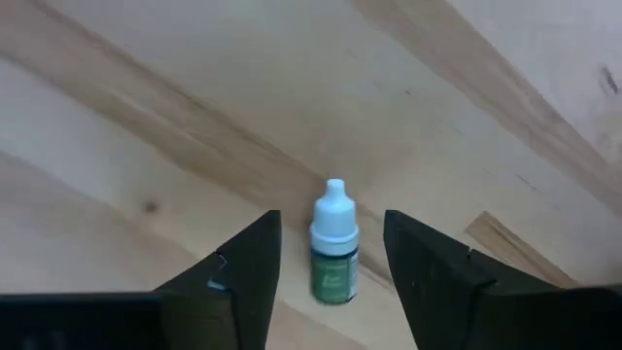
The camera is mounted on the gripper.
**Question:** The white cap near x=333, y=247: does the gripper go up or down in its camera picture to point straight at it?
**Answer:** down

